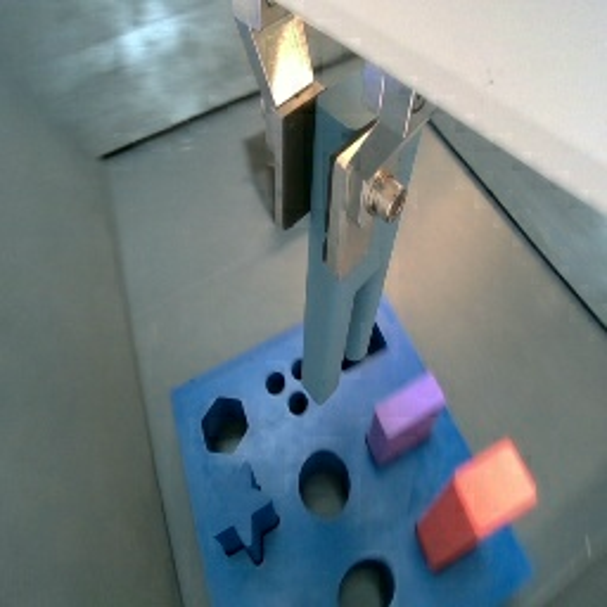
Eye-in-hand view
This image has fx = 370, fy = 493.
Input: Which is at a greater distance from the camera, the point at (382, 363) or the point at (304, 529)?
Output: the point at (382, 363)
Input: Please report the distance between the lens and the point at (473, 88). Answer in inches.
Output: roughly 2.7 in
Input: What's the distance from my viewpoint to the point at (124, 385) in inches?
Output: roughly 15.4 in
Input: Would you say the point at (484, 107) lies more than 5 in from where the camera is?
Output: no
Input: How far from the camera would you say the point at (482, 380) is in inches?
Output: roughly 15.6 in
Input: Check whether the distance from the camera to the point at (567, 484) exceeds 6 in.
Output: yes
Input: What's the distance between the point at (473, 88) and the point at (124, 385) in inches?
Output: roughly 15.8 in
